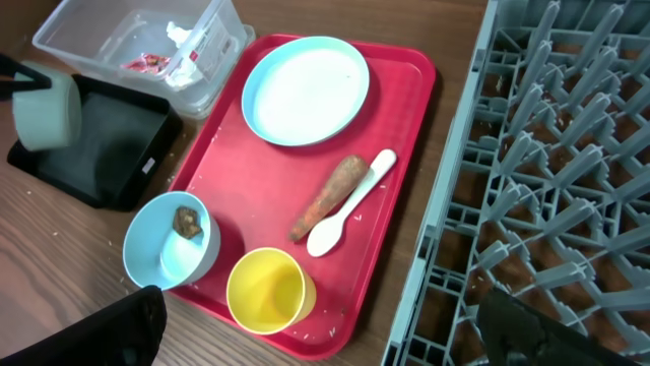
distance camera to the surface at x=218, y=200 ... 45cm.
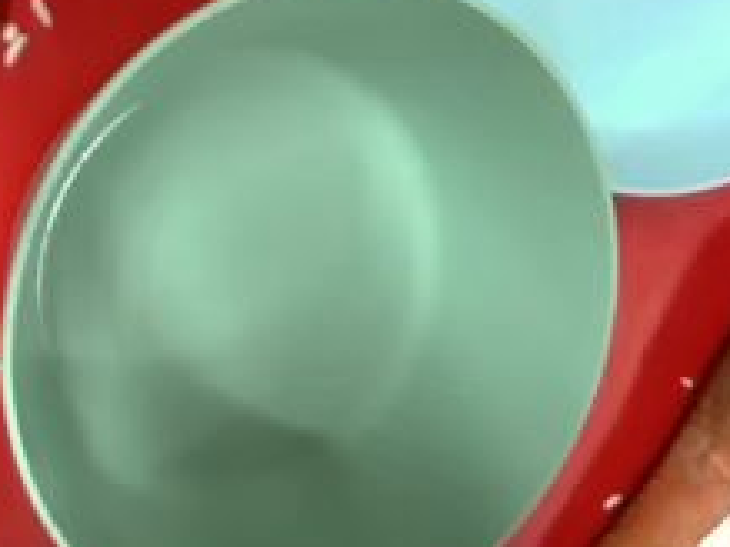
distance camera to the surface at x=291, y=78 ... 22cm.
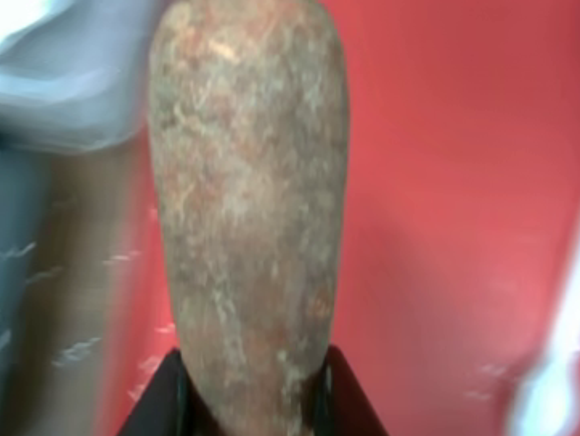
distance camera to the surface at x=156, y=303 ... 26cm.
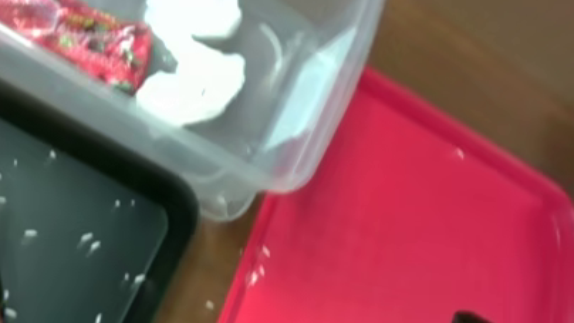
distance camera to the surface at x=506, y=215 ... 44cm.
